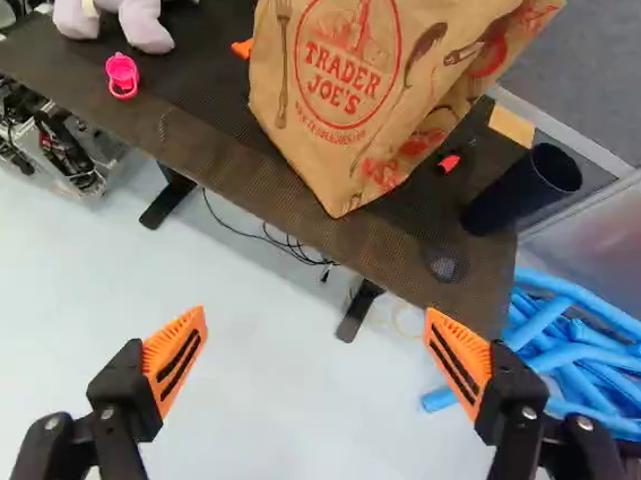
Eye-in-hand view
the depth at the spot at pixel (x=124, y=296) in metres? Number only.
0.913
How far is the spot at pixel (x=445, y=307) from me, looking through this camera in metres? Number only.
0.451
Depth estimate for the spot at pixel (x=590, y=20), please. (Unit: metres) Number only.
0.596
Estimate the camera's range to the spot at pixel (x=244, y=436). (Unit: metres) Number only.
0.811
In this photo, does the spot at pixel (x=525, y=312) lie less than 0.5 meters from the point the shot was taken from? Yes or no?
no
